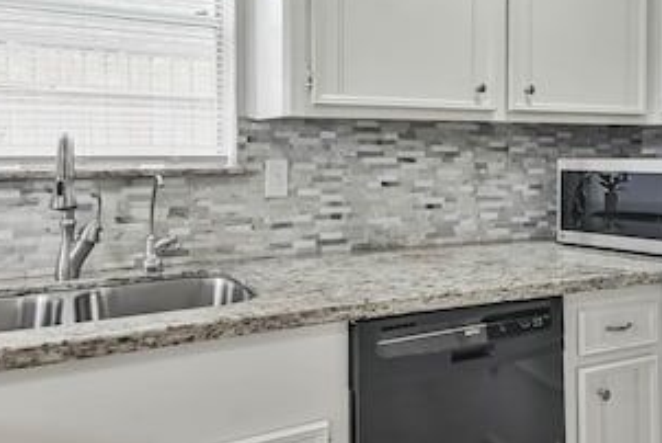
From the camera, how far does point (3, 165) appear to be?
186 cm

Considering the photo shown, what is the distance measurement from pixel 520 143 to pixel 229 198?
3.88 feet

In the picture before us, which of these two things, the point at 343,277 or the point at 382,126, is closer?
the point at 343,277

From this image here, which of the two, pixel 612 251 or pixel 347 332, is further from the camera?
pixel 612 251

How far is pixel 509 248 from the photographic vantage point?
235 cm

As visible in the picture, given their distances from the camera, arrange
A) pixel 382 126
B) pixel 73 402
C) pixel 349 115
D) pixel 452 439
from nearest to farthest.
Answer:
pixel 73 402 → pixel 452 439 → pixel 349 115 → pixel 382 126

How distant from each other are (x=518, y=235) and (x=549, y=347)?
873 millimetres

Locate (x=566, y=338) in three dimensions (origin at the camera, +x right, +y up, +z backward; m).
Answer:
(0.65, -0.32, -1.75)

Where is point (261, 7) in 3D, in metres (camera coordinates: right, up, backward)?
(-0.21, 0.66, -1.95)

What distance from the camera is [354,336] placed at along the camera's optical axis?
151 centimetres

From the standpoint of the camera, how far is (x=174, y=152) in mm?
2051

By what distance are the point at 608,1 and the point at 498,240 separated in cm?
99

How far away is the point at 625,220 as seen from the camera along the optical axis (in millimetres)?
2074

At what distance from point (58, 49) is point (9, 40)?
121 mm

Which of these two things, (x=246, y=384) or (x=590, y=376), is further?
(x=590, y=376)

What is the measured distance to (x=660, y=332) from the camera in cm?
189

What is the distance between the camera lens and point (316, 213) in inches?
86.2

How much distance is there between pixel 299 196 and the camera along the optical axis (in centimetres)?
216

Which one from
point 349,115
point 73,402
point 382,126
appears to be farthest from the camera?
point 382,126

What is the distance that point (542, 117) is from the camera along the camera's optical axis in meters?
2.16

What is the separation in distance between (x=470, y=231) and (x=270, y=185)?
0.81 m

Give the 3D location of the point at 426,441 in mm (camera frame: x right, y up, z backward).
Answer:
(234, -518, -1582)

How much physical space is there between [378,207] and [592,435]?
0.98 m
